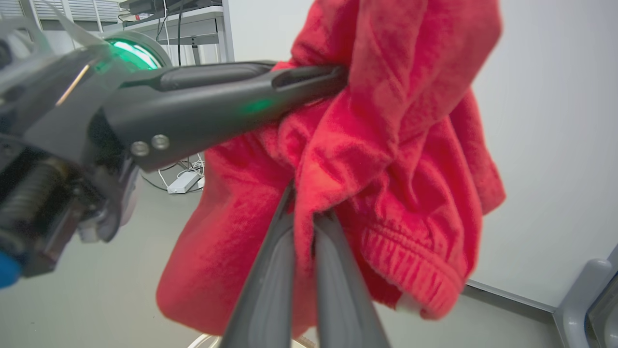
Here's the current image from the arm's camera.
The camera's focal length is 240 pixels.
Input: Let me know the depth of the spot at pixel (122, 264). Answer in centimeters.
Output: approx. 77.8 centimeters
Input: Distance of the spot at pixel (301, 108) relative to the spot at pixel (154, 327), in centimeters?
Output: approx. 76.4 centimeters
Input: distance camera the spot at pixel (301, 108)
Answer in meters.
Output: approx. 0.079 meters
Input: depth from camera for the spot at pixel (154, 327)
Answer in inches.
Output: approx. 23.1 inches
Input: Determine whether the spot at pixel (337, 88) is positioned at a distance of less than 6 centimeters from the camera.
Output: no
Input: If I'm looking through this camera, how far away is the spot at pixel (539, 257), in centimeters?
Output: approx. 50.3 centimeters
